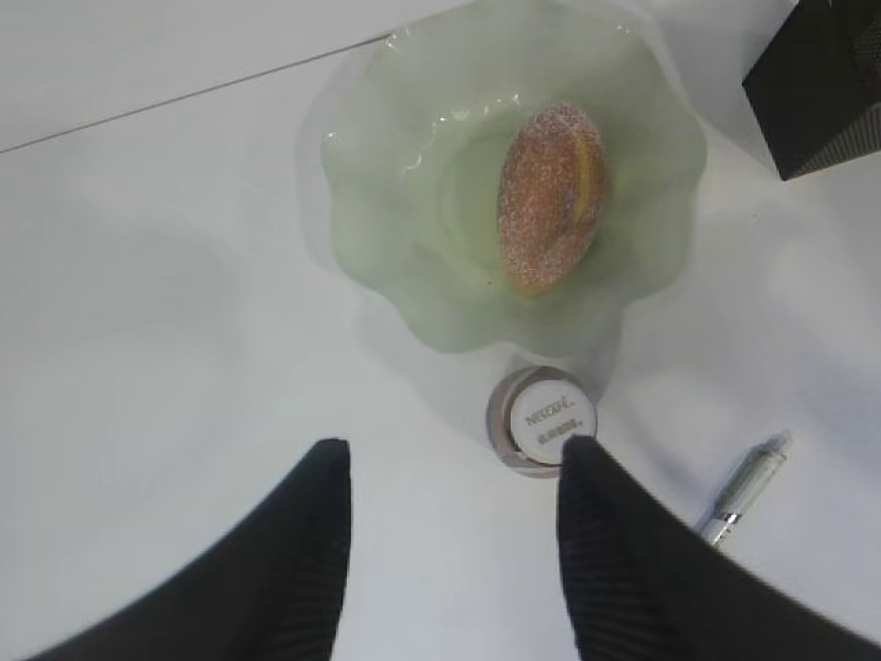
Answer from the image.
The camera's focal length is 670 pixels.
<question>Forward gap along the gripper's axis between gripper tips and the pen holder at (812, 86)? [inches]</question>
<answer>11.2 inches</answer>
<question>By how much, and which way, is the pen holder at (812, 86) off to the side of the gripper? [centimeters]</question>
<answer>right 19.5 centimeters</answer>
